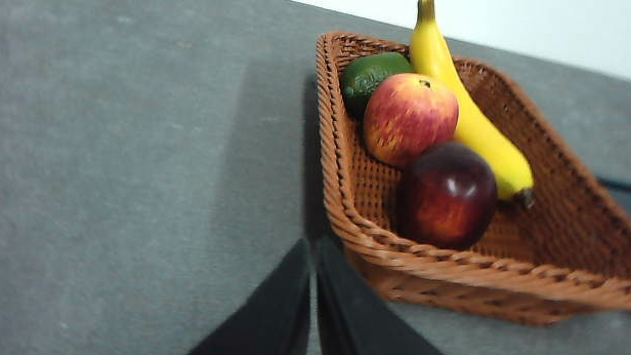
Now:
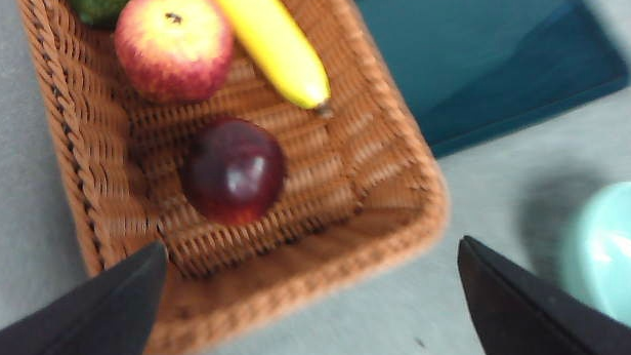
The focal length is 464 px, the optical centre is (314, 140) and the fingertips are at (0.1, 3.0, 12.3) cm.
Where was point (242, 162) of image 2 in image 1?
[460, 177]
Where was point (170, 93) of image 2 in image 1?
[401, 136]
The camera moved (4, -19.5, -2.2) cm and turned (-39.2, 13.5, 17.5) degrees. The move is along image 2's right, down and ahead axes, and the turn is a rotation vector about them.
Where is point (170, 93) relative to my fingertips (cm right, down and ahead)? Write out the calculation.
Same point in image 1: (401, 136)
Lens distortion: small
With the camera's turn undone = (401, 136) rotated by (39.2, -13.5, -17.5) degrees = (230, -256)
Disparity in y = -256 - 93 = -349 px
Pixels from centre = -256 - 140 = -396 px
Depth = (focal length · move down - pixels from centre · move ahead) / disparity = (464 · (-19.5) - (-396) · (-2.2)) / (-349) = (-9048 - 871.2) / (-349) = -9919.2 / (-349) = 28.4 cm
Right of the camera = (x - centre x) · depth / focal length = (170 - 314) · 28.4 / 464 = -8.8 cm
Down from the camera = (y - centre y) · depth / focal length = (93 - 140) · 28.4 / 464 = -2.9 cm
From the fingertips = (right, down, depth) - fingertips = (-8.8, -2.9, 28.4) - (0.1, 3.0, 12.3) = (-8.9, -5.9, 16.1) cm
Between the fingers? no
